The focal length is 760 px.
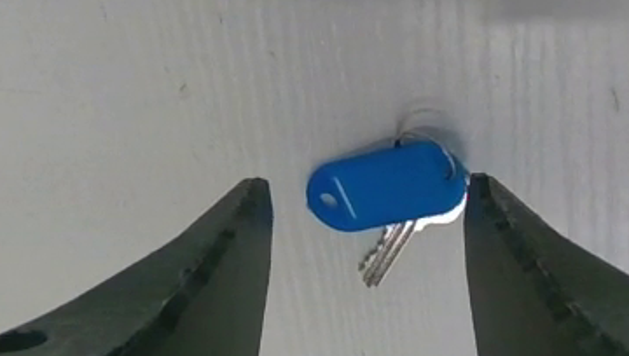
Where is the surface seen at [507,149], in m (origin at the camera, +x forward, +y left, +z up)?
(0.199, -0.052, 0.008)

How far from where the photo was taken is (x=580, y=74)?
7.15 inches

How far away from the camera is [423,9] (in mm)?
182

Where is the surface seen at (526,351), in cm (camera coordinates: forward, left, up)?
(8.7, -2.4, -2.0)

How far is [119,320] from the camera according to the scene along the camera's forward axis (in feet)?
0.27

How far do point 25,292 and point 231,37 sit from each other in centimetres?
13.9

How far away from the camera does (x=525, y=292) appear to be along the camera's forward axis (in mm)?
89

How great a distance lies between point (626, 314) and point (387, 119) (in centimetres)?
12.9

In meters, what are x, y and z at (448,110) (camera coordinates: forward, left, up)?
(0.197, -0.036, 0.018)

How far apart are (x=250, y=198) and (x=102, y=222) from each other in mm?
135

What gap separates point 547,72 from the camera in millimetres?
184

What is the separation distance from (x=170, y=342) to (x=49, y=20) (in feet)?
0.53

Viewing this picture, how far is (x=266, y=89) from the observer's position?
0.21 m

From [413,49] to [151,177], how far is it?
9.4cm

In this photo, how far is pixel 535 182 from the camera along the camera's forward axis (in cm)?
20.3

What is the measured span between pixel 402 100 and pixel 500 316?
0.10 meters

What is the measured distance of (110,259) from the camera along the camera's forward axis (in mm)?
262

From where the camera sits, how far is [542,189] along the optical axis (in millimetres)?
204
